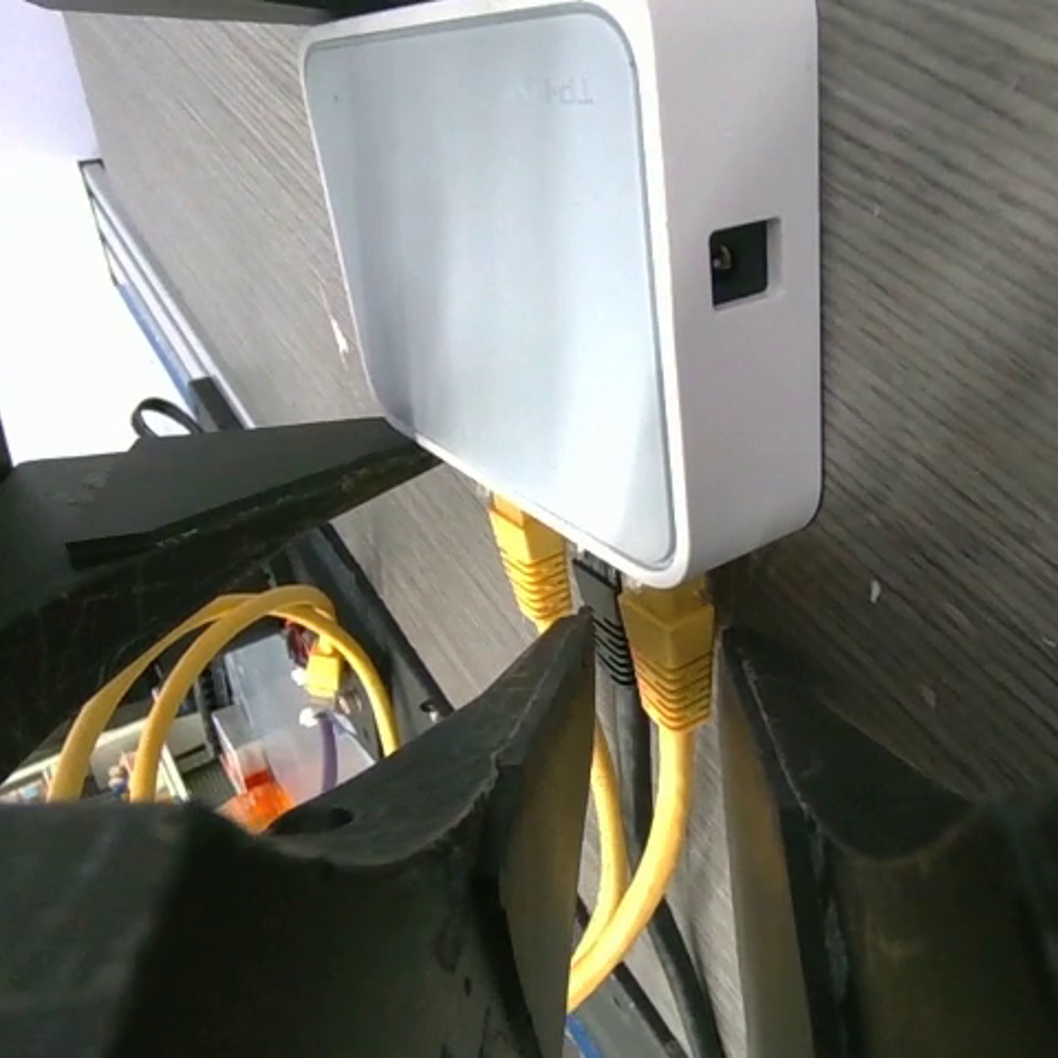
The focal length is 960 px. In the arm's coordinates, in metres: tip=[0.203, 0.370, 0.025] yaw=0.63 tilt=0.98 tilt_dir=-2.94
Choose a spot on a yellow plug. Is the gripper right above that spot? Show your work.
Yellow plug: pixel (664, 611)
Spot straight below the gripper: (647, 640)
Error right in the picture ≈ 0.003 m
Error up in the picture ≈ 0.008 m
Picture right, in the arm's axes = (cos(yaw), sin(yaw)) = (cos(0.63), sin(0.63)) = (0.808, 0.589)
Picture up, in the arm's axes = (-sin(yaw), cos(yaw)) = (-0.589, 0.808)
Move = error right × picture right + error up × picture up = 0.003 × (0.808, 0.589) + 0.008 × (-0.589, 0.808) = (-0.002, 0.008) m
New position = tip + move = (0.203, 0.370) + (-0.002, 0.008) = (0.201, 0.378) m
Distance to move = √((-0.002)² + 0.008²) = 0.008 m
Lined up (within 0.02 m)? 0.008 < 0.02, so yes
